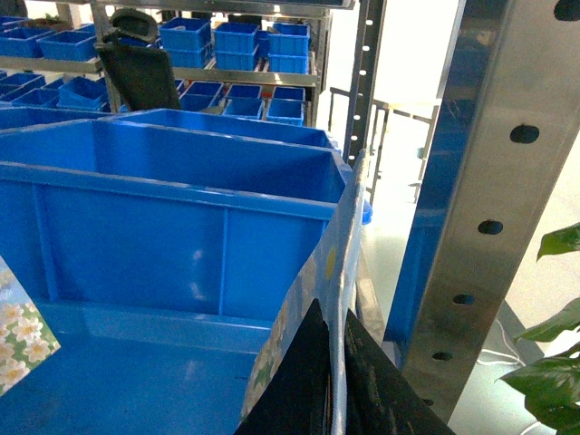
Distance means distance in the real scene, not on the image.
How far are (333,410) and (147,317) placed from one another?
374mm

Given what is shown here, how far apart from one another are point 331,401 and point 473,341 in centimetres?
19.0

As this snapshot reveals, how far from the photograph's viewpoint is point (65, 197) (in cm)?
35.9

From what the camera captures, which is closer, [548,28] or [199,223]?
[548,28]

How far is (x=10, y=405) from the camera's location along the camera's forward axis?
0.315 m

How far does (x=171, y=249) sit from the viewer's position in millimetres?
379

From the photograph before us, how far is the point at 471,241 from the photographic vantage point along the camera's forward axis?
184mm

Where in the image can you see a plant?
[553,362]

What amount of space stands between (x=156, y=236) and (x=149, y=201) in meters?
0.039

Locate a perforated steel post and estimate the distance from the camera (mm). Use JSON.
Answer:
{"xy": [489, 207], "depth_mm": 191}

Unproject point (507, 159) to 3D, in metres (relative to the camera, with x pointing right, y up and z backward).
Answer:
(0.108, 0.035, -0.185)

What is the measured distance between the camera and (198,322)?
0.399m

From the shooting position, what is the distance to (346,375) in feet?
0.251

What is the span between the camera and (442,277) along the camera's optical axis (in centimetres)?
20.3

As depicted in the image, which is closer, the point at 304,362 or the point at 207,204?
the point at 304,362

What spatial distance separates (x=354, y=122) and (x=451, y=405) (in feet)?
2.153

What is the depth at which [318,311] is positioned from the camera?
8.8 cm

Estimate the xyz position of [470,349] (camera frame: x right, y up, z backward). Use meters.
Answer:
(0.113, -0.080, -0.234)

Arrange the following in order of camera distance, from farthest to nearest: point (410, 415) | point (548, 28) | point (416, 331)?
point (416, 331) → point (548, 28) → point (410, 415)
